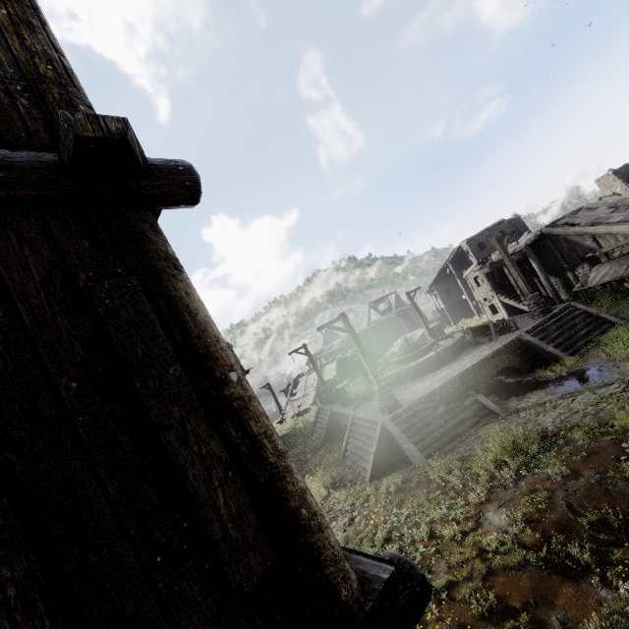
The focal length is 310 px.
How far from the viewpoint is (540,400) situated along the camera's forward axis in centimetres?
1145

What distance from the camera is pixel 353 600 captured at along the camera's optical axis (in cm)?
161

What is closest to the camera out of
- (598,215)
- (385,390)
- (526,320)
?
(385,390)

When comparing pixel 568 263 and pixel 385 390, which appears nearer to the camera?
pixel 385 390

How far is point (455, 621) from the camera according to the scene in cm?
555

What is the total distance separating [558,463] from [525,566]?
3.13m

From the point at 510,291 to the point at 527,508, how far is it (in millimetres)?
24292

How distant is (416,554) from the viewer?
24.1ft

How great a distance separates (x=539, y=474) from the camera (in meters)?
7.91

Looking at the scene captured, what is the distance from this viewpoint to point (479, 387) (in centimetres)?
1375

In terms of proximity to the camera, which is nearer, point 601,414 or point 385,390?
point 601,414

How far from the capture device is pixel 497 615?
5.41 metres

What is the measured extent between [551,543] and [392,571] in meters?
6.84

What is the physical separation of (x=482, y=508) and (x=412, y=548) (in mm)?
1981

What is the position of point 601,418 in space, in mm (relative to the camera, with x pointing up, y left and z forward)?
(-2892, -8019, 8773)

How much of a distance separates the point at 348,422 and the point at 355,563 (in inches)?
636

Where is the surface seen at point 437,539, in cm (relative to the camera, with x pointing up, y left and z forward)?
(-537, -295, 753)

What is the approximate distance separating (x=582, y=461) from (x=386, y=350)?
3929cm

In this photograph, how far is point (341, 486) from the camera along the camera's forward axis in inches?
507

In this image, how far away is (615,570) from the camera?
5426mm

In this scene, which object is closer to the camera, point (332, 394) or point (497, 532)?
point (497, 532)

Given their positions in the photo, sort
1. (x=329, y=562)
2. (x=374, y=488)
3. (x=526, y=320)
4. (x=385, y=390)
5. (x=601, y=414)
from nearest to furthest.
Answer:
(x=329, y=562) → (x=601, y=414) → (x=374, y=488) → (x=385, y=390) → (x=526, y=320)

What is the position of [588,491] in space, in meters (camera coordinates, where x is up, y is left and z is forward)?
(-3.91, -6.03, 6.93)
